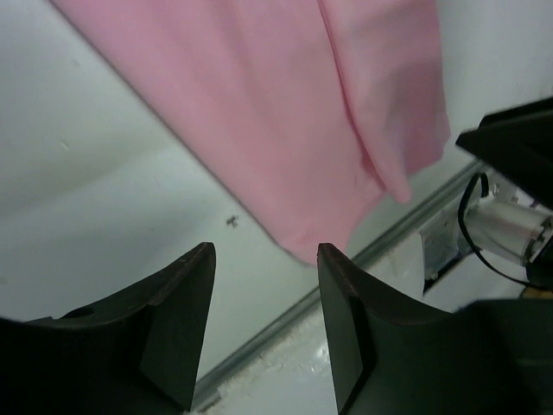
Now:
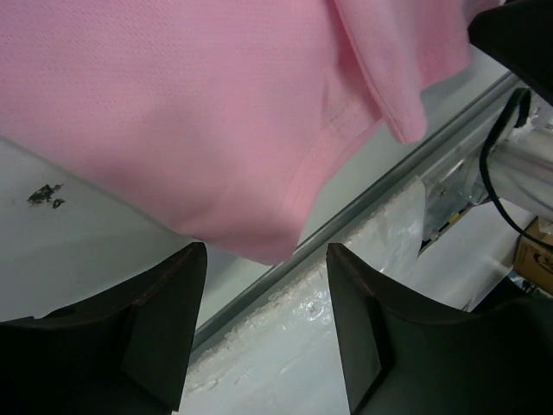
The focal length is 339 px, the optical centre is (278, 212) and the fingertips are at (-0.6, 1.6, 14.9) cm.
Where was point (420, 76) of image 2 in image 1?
[406, 166]
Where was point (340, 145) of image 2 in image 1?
[363, 204]
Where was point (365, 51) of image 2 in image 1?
[373, 153]
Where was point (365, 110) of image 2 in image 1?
[376, 185]
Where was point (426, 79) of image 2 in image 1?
[410, 168]
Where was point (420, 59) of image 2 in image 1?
[405, 157]
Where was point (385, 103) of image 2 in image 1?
[387, 180]
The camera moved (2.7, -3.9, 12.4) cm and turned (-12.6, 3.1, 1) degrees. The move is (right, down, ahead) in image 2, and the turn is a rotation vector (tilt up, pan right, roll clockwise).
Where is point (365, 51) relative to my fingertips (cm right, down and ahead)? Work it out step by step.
Match in image 1: (373, 153)
Lens distortion: small, but the shift is too small to rely on once the turn is undone
Estimated depth ≈ 13.7 cm
Right of the camera = (x - centre x) × depth / focal length = (365 - 278) × 13.7 / 339 = 3.5 cm
Down from the camera = (y - centre y) × depth / focal length = (51 - 212) × 13.7 / 339 = -6.5 cm
Offset = (right, down, depth) - fingertips = (3.5, -6.5, 13.7) - (-0.6, 1.6, 14.9) = (4.1, -8.1, -1.2) cm
Is that point where the fingertips would close? no
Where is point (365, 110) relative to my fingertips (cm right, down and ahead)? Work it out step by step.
Match in image 1: (376, 185)
Lens distortion: small
Corrected for the turn = (376, 185) rotated by (12.6, -3.1, -1) degrees = (359, 107)
Shift in x = 359 - 365 = -6 px, too small to triangulate
Estimated depth ≈ 17.2 cm
Right of the camera = (x - centre x) × depth / focal length = (365 - 278) × 17.2 / 339 = 4.4 cm
Down from the camera = (y - centre y) × depth / focal length = (110 - 212) × 17.2 / 339 = -5.2 cm
Offset = (right, down, depth) - fingertips = (4.4, -5.2, 17.2) - (-0.6, 1.6, 14.9) = (5.0, -6.8, 2.3) cm
Is that point where the fingertips would close? no
